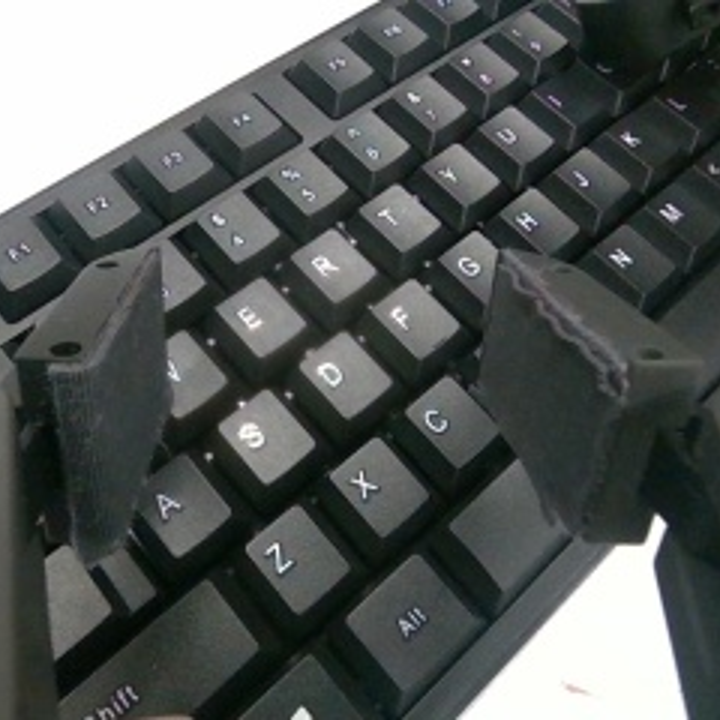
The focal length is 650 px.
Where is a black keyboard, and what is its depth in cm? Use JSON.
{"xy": [346, 565], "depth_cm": 10.8}
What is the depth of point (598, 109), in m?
0.152
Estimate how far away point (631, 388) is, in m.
0.067
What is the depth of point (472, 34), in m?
0.166
